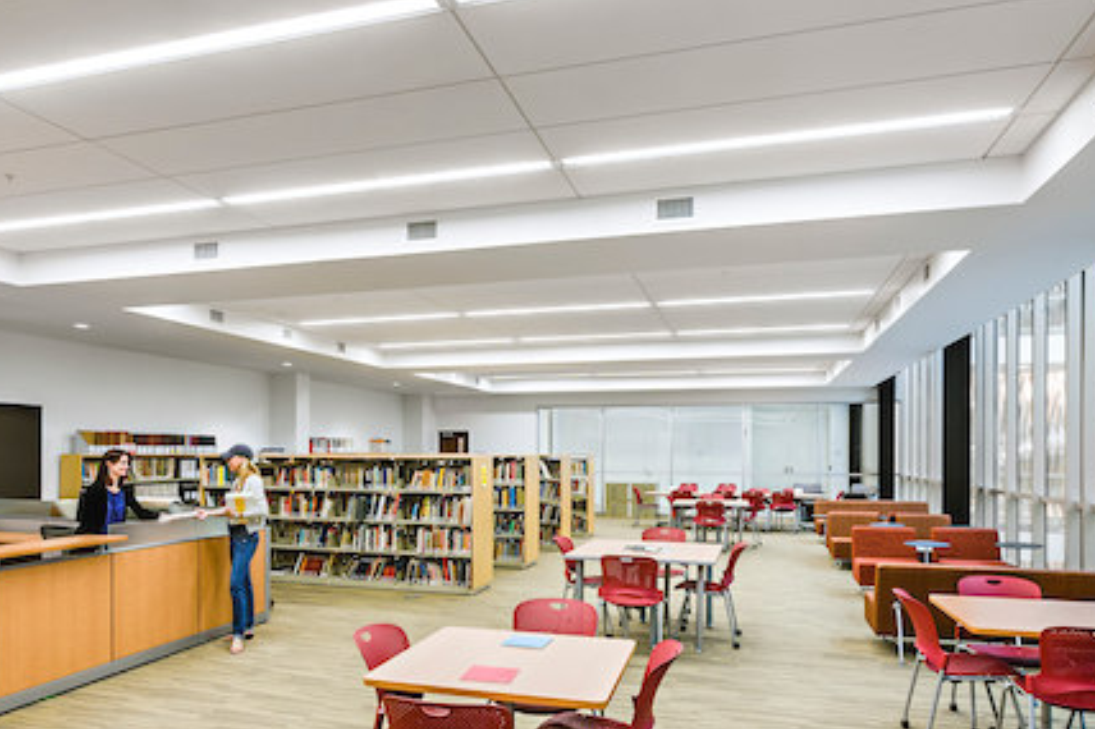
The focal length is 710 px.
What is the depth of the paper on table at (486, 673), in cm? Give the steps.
Opposite edges: (464, 672), (516, 676)
Physical size: about 21.2 cm
Size in the image = sqrt((516 - 464)^2 + (676 - 672)^2) = 52 px
Distance = focal length * physical size / size in the image = 710 * 21.2 / 52 = 289.5 cm
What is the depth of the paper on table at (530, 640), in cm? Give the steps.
Opposite edges: (505, 639), (551, 642)
Physical size: about 22.4 cm
Size in the image = sqrt((551 - 505)^2 + (642 - 639)^2) = 46 px
Distance = focal length * physical size / size in the image = 710 * 22.4 / 46 = 345.7 cm
